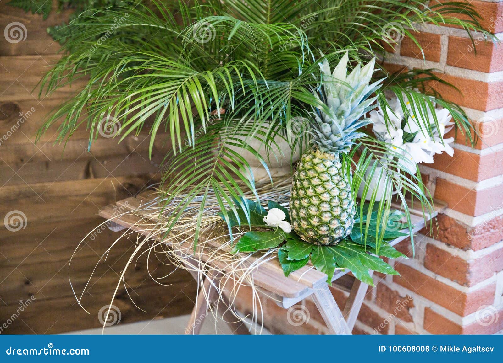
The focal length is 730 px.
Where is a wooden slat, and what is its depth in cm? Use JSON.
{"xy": [258, 274], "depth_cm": 117.3}
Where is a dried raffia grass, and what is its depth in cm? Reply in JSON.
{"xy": [196, 261], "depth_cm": 122.3}
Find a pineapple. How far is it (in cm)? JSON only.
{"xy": [326, 152], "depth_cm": 118.1}
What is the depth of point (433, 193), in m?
1.405
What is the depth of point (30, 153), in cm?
165.0
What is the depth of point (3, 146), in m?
1.628
